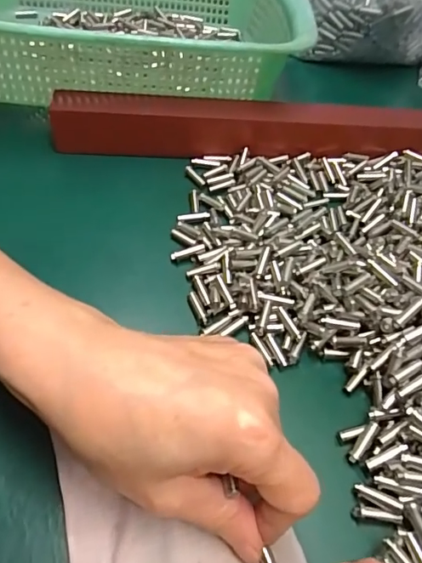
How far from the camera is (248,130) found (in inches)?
13.35

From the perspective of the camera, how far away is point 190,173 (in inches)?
13.39

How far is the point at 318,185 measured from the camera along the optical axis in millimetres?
347

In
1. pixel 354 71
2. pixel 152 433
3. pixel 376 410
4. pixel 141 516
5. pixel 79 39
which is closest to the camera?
pixel 152 433

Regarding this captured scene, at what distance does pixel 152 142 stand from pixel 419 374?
0.23m

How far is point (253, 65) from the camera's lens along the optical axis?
327 mm

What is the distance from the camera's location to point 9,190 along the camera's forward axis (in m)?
0.35

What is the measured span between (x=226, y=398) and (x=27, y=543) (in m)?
0.11

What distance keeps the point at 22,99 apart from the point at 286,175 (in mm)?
199

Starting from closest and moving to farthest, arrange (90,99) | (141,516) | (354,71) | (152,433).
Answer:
(152,433), (141,516), (90,99), (354,71)

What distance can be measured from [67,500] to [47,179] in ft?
0.73

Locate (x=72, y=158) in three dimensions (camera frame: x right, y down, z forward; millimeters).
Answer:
(-102, -93, 349)

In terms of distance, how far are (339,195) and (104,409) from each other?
238 millimetres

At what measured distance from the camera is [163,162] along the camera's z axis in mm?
353

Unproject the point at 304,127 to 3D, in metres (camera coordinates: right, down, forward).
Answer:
(0.070, -0.116, 0.341)

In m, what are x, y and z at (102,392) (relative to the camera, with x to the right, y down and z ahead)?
(-0.038, 0.038, 0.177)

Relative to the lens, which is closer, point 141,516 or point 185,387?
point 185,387

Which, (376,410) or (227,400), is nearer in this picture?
(227,400)

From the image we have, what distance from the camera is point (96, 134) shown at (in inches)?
13.20

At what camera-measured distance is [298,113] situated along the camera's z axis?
34.0 cm

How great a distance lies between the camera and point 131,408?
0.572 feet

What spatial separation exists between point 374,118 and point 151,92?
0.17m

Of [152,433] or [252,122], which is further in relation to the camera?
[252,122]
